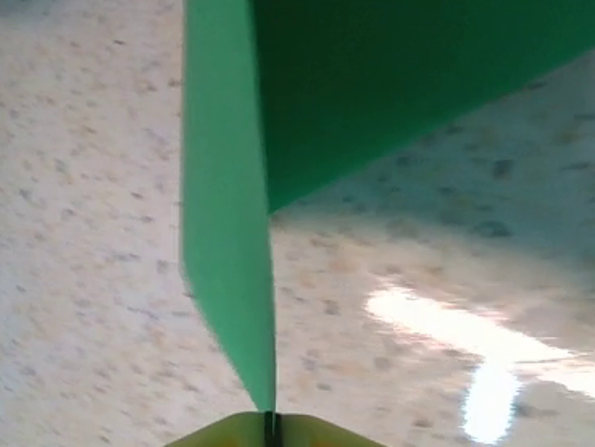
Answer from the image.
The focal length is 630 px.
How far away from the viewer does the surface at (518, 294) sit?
I'd say 123 millimeters.
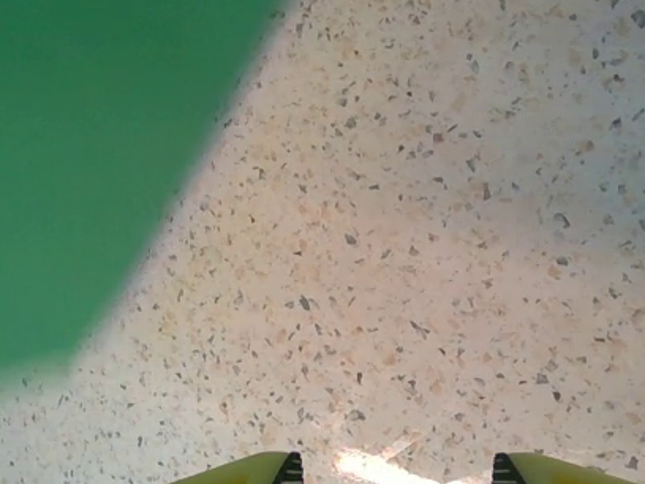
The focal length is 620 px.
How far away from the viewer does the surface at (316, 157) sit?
I'd say 195 millimeters.
